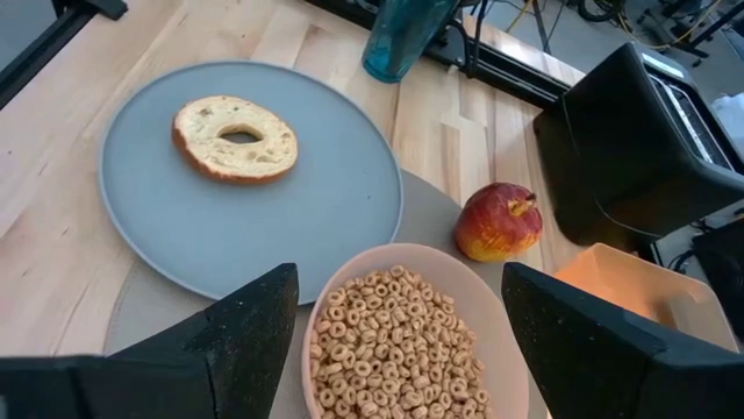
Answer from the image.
<question>Which side of the red apple needs a block so the bagel can't slide sideways into it, left or right, from the camera's view?</question>
<answer>Left</answer>
<question>If you spun the picture half a turn, which of the bagel or the red apple would sit higher in the frame?</question>
<answer>The red apple</answer>
<question>In image coordinates where x increases rightward, what sign, positive or negative, does the horizontal displacement from the red apple to the bagel have?</question>
<answer>Negative</answer>
